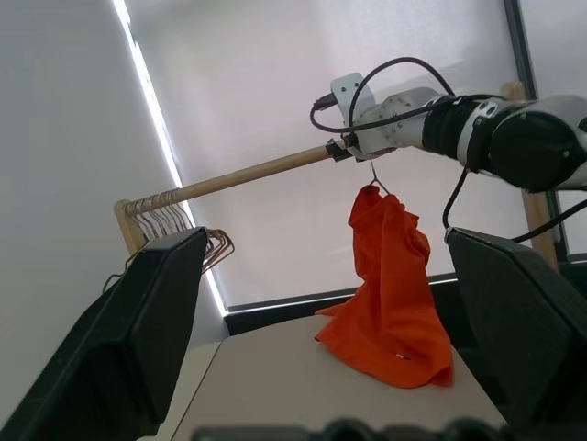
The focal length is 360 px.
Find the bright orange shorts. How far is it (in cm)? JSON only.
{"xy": [391, 294], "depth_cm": 52.4}
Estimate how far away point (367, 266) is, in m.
0.595
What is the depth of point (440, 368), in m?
0.432
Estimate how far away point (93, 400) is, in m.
0.062
